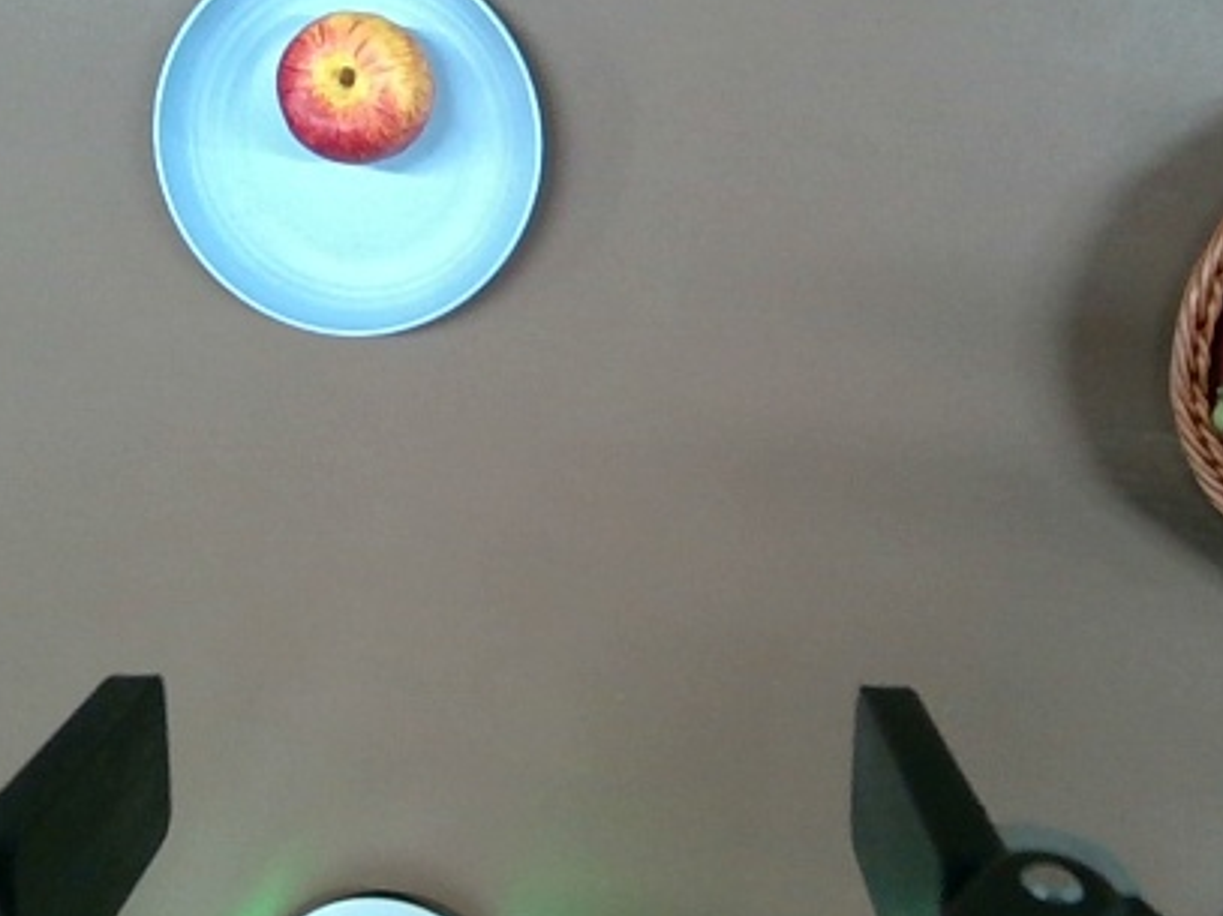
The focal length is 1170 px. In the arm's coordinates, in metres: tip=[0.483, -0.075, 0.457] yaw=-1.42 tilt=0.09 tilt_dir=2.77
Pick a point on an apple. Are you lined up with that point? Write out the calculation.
Apple: pixel (359, 85)
Spot straight below the gripper: (607, 284)
Gap right in the picture: about -0.113 m
Gap up in the picture: about 0.103 m
Picture right, in the arm's axes = (cos(yaw), sin(yaw)) = (cos(-1.42), sin(-1.42)) = (0.150, -0.989)
Picture up, in the arm's axes = (-sin(yaw), cos(yaw)) = (0.989, 0.150)
Move = gap right * picture right + gap up * picture up = -0.113 * (0.150, -0.989) + 0.103 * (0.989, 0.150) = (0.085, 0.127) m
New position = tip + move = (0.483, -0.075) + (0.085, 0.127) = (0.568, 0.052) m
Length of the move = sqrt(0.085^2 + 0.127^2) = 0.153 m
Lined up (within 0.02 m)? 0.153 >= 0.02, so no
